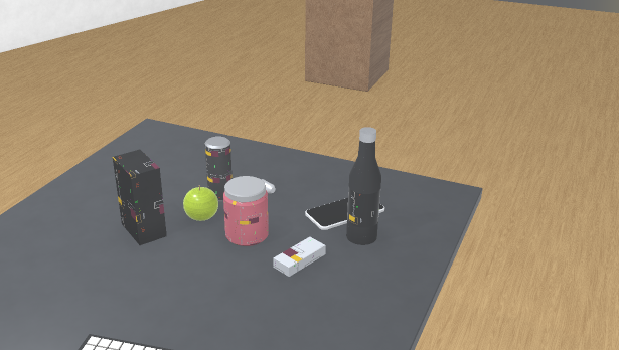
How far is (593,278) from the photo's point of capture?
7.963 feet

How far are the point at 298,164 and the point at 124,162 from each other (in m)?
0.466

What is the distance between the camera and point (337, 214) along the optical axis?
4.749 ft

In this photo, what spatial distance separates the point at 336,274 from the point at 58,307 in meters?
0.493

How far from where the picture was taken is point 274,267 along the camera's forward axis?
129.7 cm

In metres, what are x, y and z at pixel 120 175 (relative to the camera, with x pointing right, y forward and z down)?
(-0.362, 1.329, 0.001)

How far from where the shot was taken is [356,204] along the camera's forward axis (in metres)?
1.328

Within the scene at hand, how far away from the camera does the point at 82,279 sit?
49.48 inches

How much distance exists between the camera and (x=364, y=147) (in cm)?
128.3

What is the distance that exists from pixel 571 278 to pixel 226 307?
1599 mm

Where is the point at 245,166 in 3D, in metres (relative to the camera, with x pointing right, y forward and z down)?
(-0.151, 1.640, -0.020)

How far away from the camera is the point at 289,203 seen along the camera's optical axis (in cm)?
149.8

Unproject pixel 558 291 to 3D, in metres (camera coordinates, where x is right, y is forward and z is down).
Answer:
(0.814, 2.361, 0.382)

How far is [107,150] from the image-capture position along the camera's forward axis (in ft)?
5.584

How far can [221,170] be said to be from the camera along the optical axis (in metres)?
1.460
